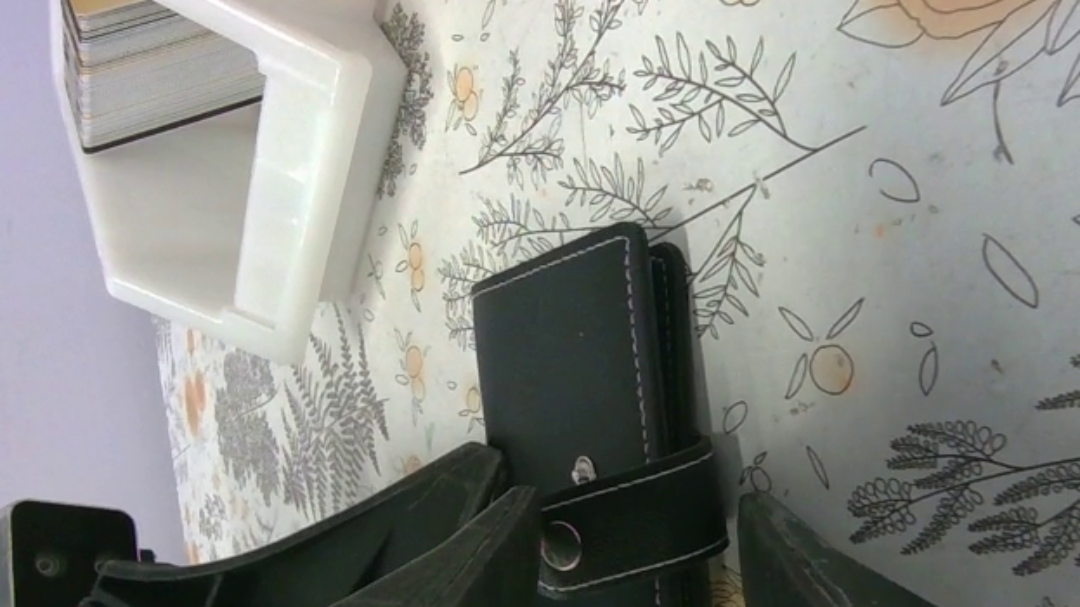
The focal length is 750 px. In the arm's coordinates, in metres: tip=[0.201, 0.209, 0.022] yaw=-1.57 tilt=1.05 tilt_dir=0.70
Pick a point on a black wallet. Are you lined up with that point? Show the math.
Black wallet: at (583, 316)
Spot straight below the gripper: (647, 506)
Offset right in the picture ≈ -0.026 m
Offset up in the picture ≈ 0.037 m
Picture right, in the arm's axes = (cos(yaw), sin(yaw)) = (cos(-1.57), sin(-1.57)) = (0.001, -1.000)
Picture up, in the arm's axes = (-sin(yaw), cos(yaw)) = (1.000, 0.001)
Move = offset right × picture right + offset up × picture up = -0.026 × (0.001, -1.000) + 0.037 × (1.000, 0.001) = (0.037, 0.026) m
Goal = tip + move = (0.201, 0.209) + (0.037, 0.026) = (0.238, 0.235) m
Length of the move = √(0.037² + 0.026²) = 0.045 m
Lined up (within 0.02 m)? 0.045 ≥ 0.02, so no
